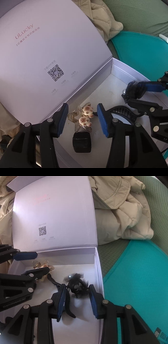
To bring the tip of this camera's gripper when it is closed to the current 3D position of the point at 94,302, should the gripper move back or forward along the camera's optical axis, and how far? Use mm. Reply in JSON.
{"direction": "back", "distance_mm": 46}

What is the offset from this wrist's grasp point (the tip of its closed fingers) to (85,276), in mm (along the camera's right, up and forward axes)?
(15, 7, 54)

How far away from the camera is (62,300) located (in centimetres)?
8.3

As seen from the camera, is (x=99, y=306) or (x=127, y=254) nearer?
(x=99, y=306)

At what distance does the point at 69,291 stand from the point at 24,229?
7.45 inches

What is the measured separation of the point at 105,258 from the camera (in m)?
0.211

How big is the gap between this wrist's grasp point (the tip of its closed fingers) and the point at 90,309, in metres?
0.058

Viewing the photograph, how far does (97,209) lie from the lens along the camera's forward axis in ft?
0.605

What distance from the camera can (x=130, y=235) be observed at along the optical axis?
0.235 m

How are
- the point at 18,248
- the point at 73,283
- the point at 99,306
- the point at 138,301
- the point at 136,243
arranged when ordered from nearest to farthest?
the point at 99,306 → the point at 73,283 → the point at 138,301 → the point at 18,248 → the point at 136,243

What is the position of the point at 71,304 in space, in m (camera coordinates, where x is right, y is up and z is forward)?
(-0.024, -0.091, 0.142)

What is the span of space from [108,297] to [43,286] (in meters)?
0.153

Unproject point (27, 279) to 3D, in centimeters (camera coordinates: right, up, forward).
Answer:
(-7.8, -2.5, 8.7)

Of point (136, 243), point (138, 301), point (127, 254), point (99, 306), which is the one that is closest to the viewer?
point (99, 306)

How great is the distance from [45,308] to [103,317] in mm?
58

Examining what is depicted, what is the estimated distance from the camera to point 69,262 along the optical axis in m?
0.195

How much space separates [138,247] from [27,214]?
349 mm

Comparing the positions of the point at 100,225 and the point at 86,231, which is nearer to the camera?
the point at 86,231

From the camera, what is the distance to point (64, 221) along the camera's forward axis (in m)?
0.143

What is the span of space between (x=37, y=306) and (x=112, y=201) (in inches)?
11.88

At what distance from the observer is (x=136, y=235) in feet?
0.746

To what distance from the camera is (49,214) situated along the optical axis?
0.453ft

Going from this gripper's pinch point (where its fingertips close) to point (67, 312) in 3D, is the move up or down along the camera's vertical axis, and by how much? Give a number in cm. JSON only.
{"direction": "down", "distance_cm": 4.9}

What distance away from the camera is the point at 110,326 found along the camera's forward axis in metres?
0.043

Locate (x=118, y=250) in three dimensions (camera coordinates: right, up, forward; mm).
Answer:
(105, 31, 226)

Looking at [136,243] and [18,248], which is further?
[136,243]

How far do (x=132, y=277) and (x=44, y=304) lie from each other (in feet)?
0.641
